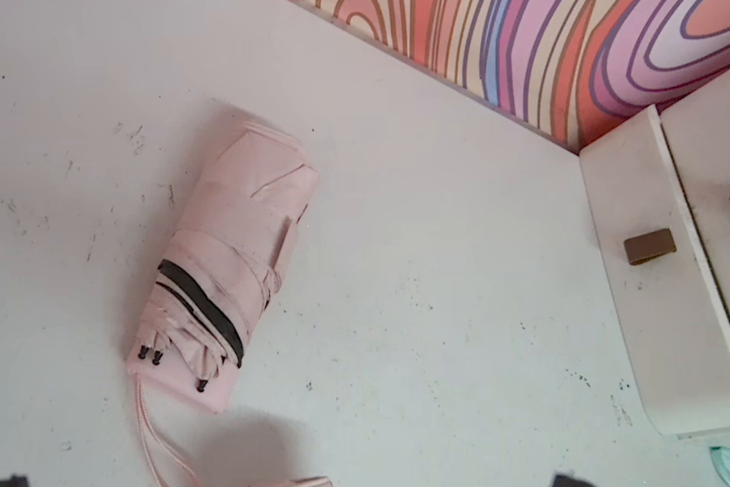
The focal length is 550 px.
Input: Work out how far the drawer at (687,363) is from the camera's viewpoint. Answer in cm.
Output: 42.6 cm.
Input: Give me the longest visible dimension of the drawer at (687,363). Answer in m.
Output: Somewhere around 0.258 m.
